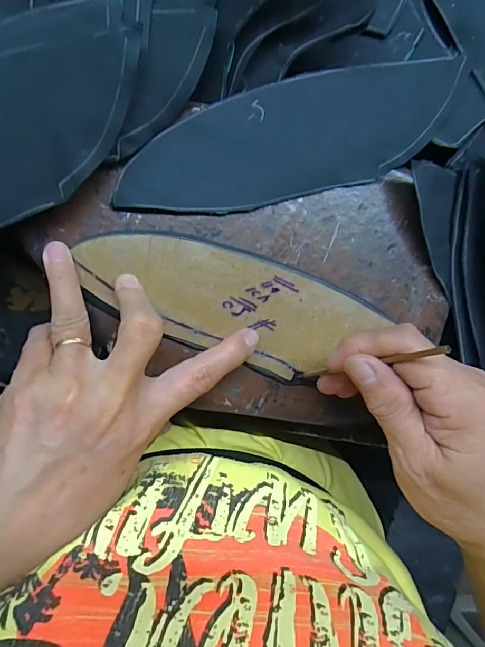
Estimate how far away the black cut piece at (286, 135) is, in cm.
25.1
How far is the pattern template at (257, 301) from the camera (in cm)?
25.4
